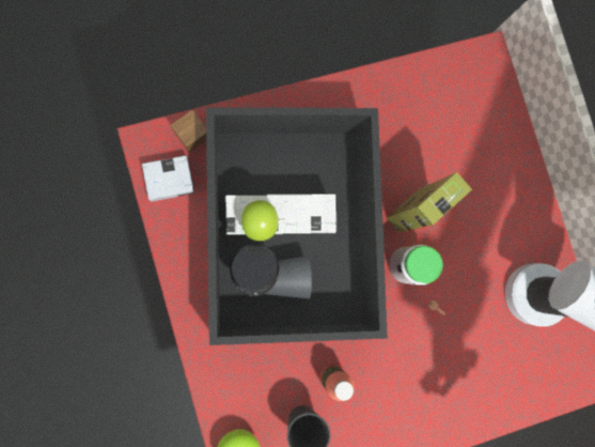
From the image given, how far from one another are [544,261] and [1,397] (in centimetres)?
162.4

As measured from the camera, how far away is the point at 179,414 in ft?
5.436

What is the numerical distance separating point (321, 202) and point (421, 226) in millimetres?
179

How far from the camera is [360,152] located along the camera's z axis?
38.46 inches

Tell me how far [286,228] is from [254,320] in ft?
0.629

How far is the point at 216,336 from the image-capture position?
2.726 feet

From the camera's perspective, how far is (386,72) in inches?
40.64

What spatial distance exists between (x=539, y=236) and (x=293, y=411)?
1.973 ft

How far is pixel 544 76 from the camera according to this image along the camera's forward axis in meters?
0.984

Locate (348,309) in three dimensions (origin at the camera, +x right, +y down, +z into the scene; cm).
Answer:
(9.8, 16.6, 97.8)

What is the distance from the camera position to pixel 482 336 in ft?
3.300

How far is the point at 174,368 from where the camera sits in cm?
166.8

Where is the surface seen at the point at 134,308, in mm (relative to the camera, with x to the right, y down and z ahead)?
(-543, 282, 1670)

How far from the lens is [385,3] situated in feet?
6.123

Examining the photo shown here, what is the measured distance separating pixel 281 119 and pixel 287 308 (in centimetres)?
35.3

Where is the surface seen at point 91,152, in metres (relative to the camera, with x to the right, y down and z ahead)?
(-0.697, -0.240, 1.699)

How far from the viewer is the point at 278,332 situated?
0.880 metres

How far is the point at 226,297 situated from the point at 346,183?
0.321 metres
